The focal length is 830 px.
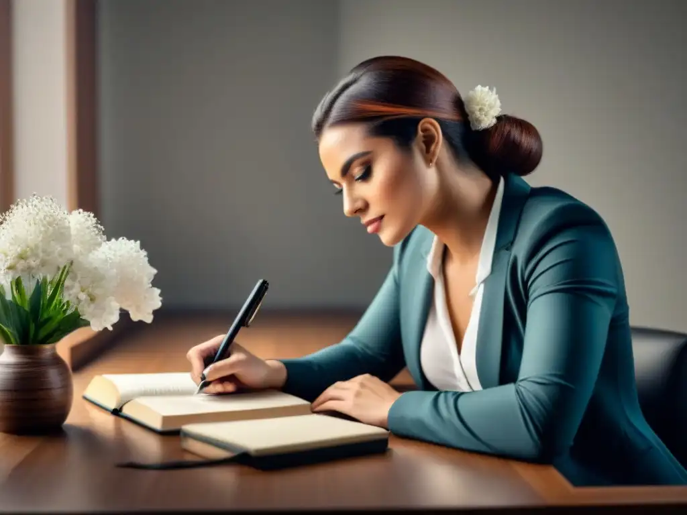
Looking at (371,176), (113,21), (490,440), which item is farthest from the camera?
(113,21)

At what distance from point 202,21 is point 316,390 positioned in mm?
1799

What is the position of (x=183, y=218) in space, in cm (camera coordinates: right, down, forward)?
(-55, -13, 282)

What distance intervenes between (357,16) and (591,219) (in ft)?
5.97

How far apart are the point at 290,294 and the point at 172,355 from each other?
1065mm

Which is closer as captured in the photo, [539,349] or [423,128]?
[539,349]

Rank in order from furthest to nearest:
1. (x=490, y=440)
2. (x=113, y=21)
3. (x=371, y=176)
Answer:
(x=113, y=21), (x=371, y=176), (x=490, y=440)

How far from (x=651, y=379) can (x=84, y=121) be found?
5.80 feet

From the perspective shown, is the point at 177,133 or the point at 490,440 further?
the point at 177,133

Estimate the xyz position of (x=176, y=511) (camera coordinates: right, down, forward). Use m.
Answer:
(-0.15, 0.23, 0.76)

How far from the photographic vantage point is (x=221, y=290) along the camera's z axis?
286 centimetres

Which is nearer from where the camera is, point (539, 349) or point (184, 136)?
point (539, 349)

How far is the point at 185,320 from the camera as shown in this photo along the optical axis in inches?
98.7

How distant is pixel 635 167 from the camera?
282 centimetres

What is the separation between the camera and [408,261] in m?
1.53

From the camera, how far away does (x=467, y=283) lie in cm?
139

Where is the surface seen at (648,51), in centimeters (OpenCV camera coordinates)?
(104, -71, 283)

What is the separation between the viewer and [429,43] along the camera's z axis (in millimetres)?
2891

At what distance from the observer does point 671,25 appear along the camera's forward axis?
2830mm

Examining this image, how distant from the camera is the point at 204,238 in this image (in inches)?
112

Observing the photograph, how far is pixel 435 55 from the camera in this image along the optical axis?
2889mm

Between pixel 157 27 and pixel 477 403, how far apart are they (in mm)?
2129

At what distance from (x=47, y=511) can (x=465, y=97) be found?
3.00 ft
